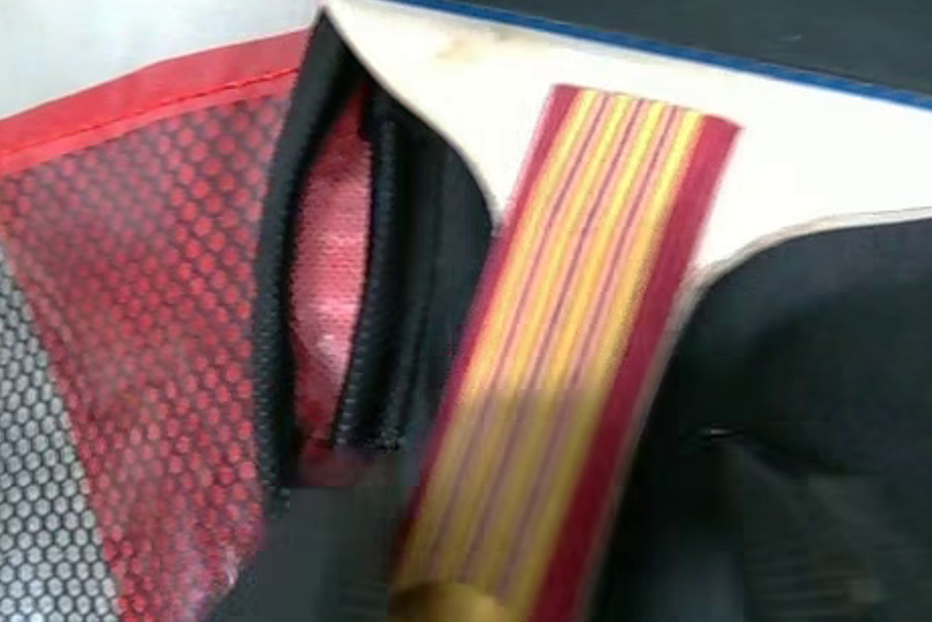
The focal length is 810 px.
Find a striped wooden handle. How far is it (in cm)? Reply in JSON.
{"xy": [554, 379], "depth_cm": 9.8}
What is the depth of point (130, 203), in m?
0.14
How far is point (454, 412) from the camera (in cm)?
9.9
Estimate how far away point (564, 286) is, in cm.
10.0
